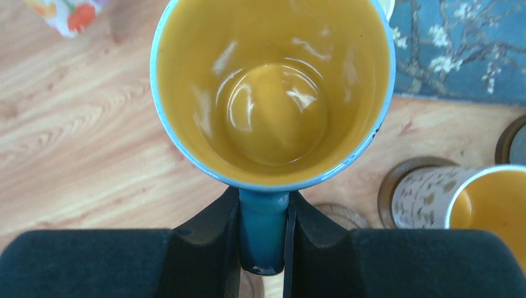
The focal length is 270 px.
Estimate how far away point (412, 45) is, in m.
0.310
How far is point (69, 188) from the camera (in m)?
0.357
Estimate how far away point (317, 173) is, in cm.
8.5
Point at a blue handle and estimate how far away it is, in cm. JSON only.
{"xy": [263, 205], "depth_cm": 10.1}
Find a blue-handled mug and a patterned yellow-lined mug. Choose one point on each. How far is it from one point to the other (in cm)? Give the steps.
Blue-handled mug: pixel (273, 68), depth ≈ 13.2 cm
Patterned yellow-lined mug: pixel (446, 197), depth ≈ 18.8 cm
Gap across the image ≈ 14.4 cm
Depth gap = 18.8 − 13.2 = 5.6 cm
Total distance = √(gap across the image² + depth gap²) = √(14.4² + 5.6²) = 15.5 cm
